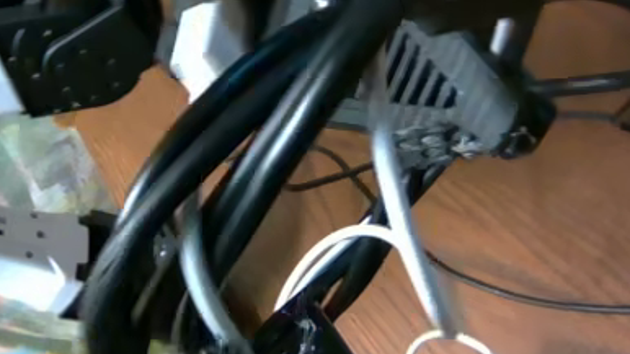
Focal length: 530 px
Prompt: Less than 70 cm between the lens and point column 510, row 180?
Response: yes

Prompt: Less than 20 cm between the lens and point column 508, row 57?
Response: yes

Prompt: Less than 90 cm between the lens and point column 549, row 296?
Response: yes

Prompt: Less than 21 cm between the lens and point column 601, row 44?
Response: no

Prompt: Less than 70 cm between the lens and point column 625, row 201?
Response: yes

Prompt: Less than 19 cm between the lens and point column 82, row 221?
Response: no

